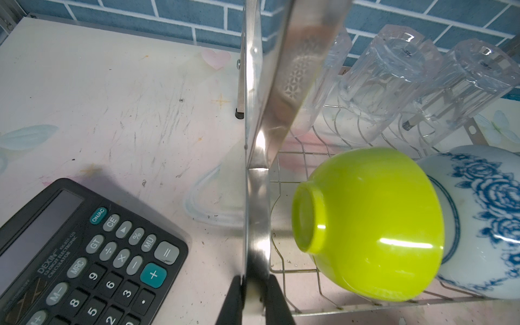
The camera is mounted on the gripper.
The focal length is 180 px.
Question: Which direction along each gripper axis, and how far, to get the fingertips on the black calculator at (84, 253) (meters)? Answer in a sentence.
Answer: Shift 0.161 meters left, 0.051 meters down and 0.067 meters forward.

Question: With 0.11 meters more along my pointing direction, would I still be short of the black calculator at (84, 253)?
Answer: no

